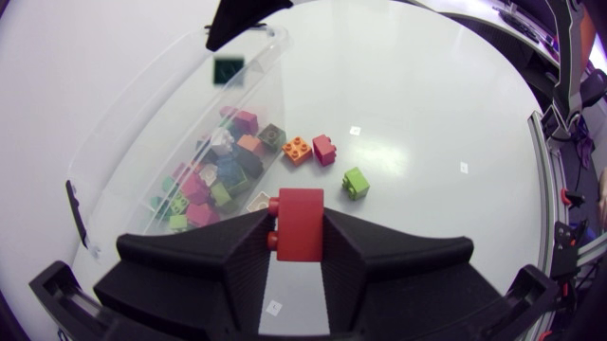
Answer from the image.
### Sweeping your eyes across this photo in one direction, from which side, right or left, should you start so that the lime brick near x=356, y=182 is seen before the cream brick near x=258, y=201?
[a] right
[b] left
[a]

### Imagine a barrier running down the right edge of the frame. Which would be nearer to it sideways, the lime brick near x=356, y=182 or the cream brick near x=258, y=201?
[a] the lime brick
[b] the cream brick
[a]

